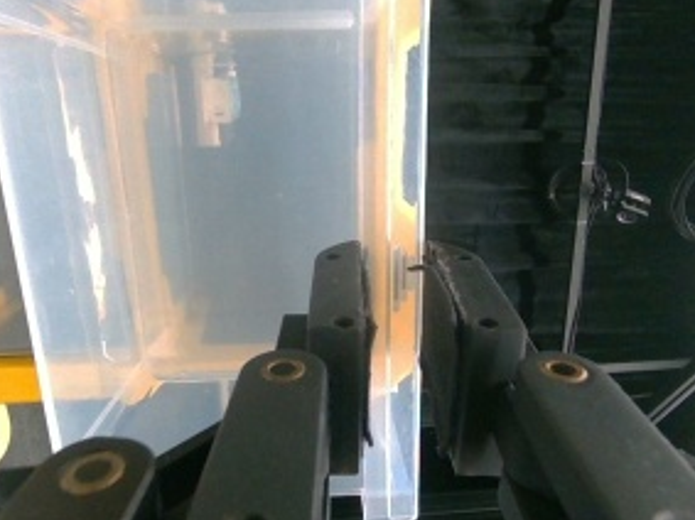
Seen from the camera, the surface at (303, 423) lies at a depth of 0.06 metres.
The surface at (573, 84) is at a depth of 1.98 metres.
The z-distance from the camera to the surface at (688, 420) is 1.42 metres.
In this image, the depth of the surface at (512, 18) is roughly 1.92 metres.
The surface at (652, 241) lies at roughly 2.19 metres from the camera.
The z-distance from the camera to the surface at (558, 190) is 2.06 metres.
